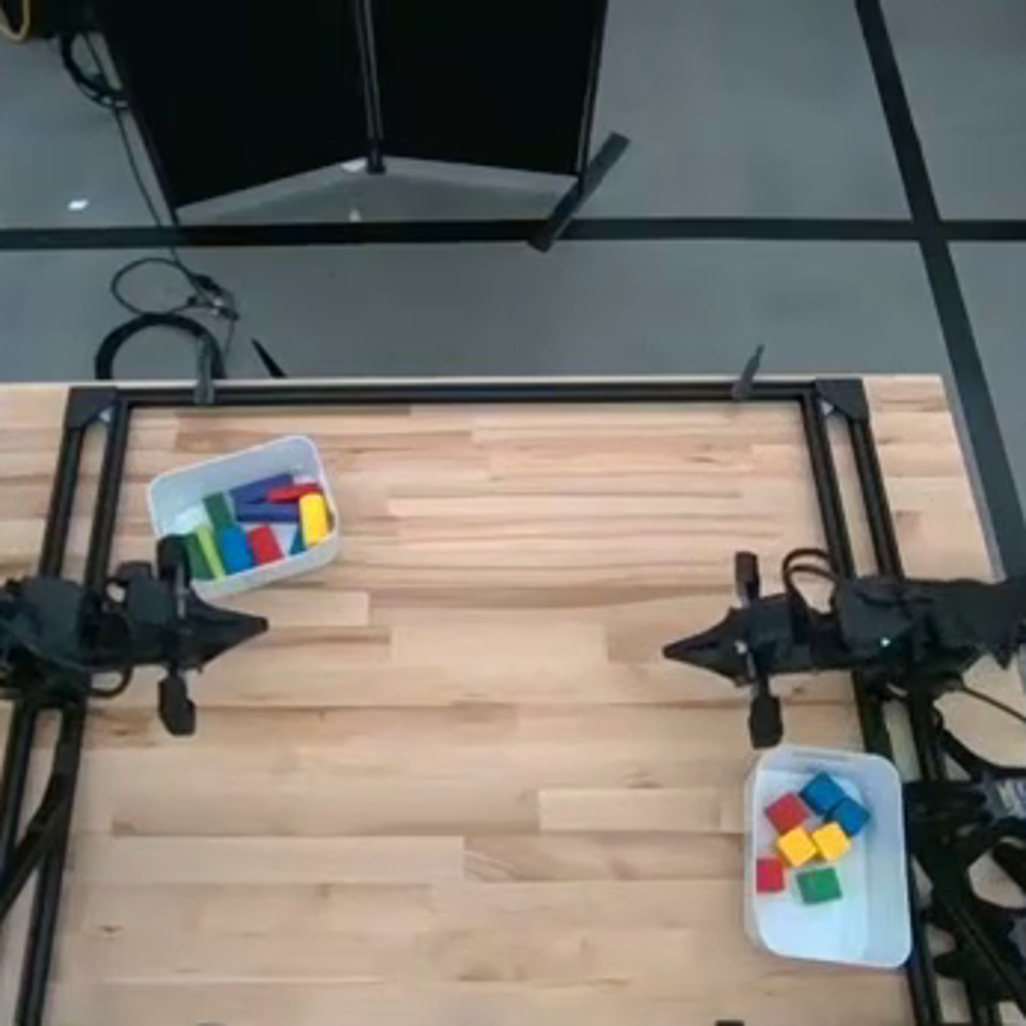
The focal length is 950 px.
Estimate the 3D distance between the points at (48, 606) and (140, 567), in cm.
8.4
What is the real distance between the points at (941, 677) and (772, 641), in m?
0.204
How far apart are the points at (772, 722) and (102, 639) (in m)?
0.612
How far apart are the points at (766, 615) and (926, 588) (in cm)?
15.7
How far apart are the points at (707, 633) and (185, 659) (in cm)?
49.6
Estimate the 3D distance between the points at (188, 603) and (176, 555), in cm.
4.7
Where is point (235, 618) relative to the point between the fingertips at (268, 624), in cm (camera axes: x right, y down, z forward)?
-2.9, -0.7, -1.1
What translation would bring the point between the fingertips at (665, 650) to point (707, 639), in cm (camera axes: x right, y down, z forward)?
3.6, -1.4, -1.8
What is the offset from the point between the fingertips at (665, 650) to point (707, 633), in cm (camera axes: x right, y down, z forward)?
3.7, -1.9, -1.6
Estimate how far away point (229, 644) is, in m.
0.908
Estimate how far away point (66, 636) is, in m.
0.807
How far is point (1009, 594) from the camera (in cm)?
84.3
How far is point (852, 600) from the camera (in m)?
0.806
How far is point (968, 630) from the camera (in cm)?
84.1
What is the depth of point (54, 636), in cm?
79.2
